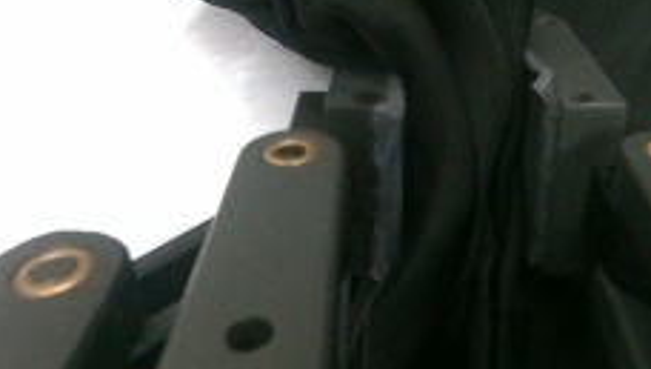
- please estimate depth for the spot at (558, 253)
(Unit: inches) Return JSON.
- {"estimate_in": 4}
- How far back from the lens is the black cloth @ (446, 107) in inches? Return JSON.
- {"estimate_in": 4}
- Report the depth value at the spot at (623, 170). (Unit: inches) Return JSON.
- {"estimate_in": 3}
- farther from camera: the spot at (318, 290) than the spot at (575, 195)? Return JSON.
- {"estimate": false}
